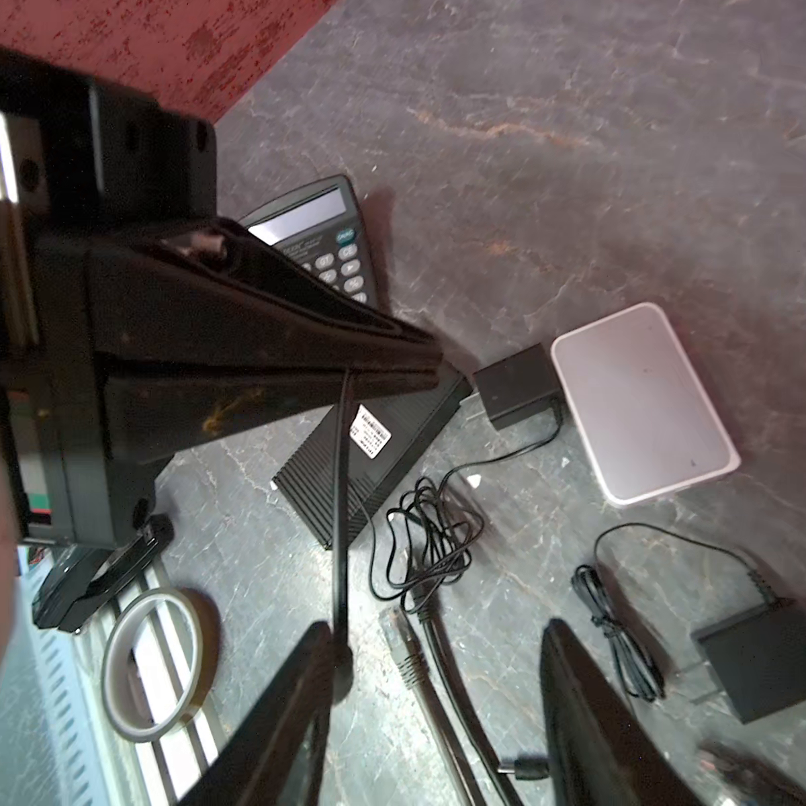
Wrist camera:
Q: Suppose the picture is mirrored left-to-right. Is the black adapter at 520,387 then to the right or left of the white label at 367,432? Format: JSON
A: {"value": "left"}
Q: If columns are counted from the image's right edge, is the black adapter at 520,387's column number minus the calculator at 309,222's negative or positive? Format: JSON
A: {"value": "negative"}
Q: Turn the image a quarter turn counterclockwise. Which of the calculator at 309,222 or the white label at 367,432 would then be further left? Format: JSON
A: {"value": "the calculator"}
